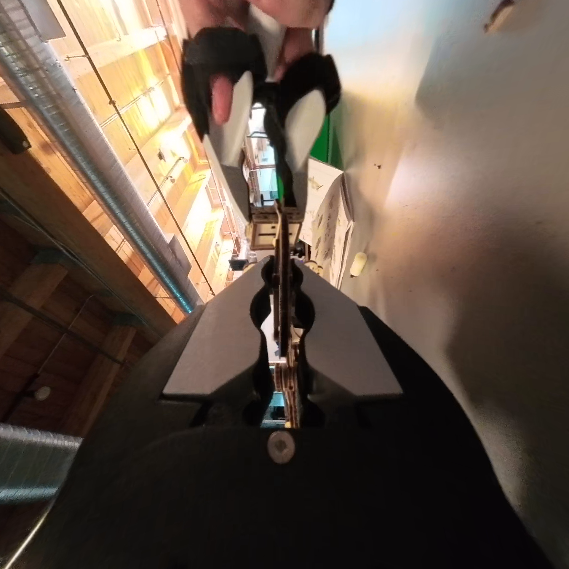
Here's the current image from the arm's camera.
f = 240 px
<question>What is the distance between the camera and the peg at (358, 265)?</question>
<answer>7.9 inches</answer>
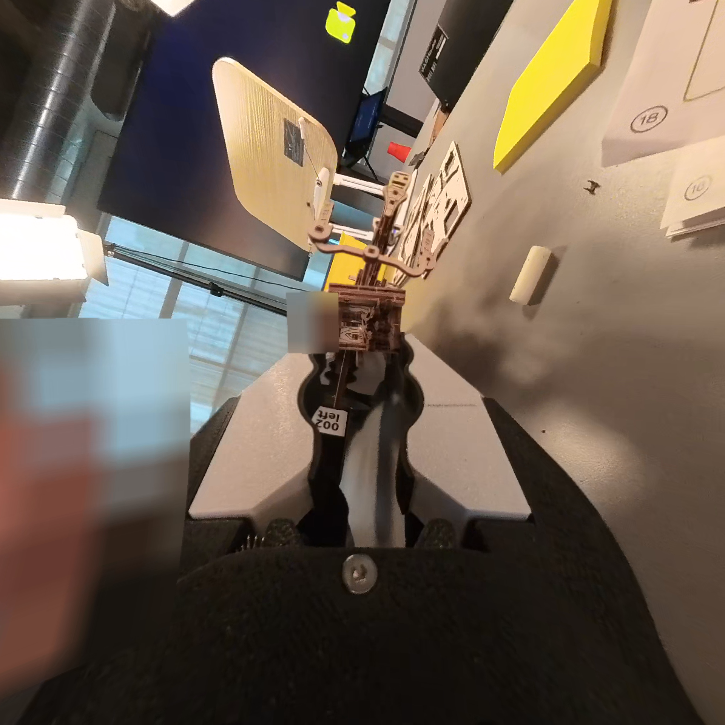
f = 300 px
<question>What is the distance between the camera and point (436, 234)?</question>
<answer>13.1 inches</answer>
